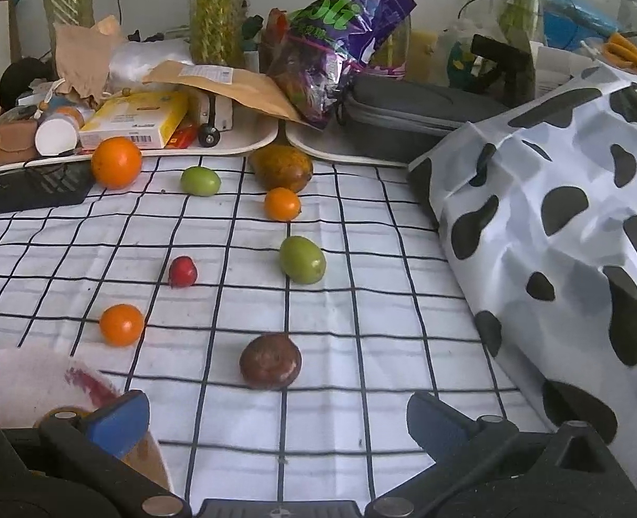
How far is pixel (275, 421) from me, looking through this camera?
200 mm.
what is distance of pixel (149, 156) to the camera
396 mm.
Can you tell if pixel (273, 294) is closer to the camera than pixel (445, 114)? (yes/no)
Yes.
